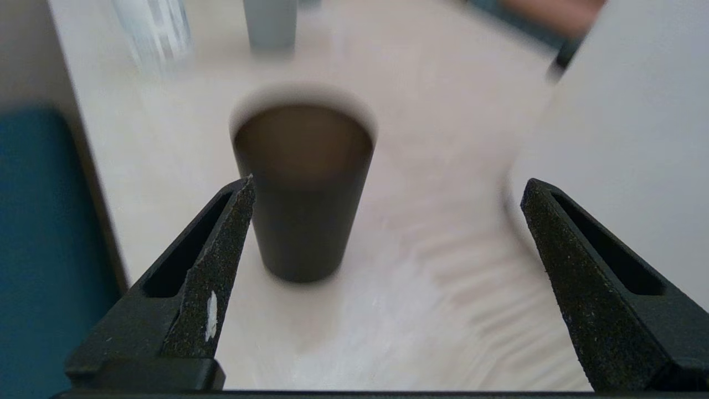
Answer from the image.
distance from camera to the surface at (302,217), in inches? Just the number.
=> 8.0
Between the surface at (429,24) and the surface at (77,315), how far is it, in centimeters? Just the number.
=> 70.3
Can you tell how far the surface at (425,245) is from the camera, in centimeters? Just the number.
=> 30.4
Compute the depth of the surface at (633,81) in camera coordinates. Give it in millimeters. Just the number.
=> 214
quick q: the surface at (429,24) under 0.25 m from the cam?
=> No.
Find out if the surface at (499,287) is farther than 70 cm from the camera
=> No.
